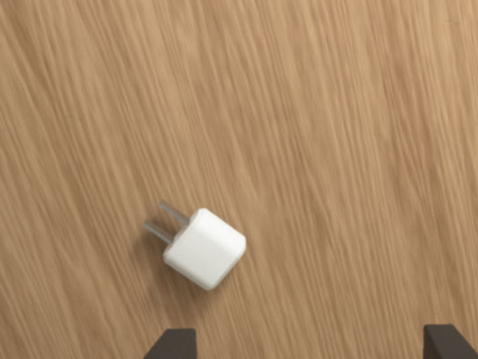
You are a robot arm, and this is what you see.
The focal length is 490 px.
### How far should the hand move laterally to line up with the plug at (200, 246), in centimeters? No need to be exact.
Close to 5 cm to the left.

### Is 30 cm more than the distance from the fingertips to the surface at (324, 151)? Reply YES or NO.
YES

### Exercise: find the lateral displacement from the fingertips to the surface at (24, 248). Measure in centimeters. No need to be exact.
14 cm to the left or so.

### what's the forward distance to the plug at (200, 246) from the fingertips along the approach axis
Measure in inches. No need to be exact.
Still 4 in.

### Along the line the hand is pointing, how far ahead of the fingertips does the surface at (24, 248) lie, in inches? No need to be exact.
Approx. 4 in.

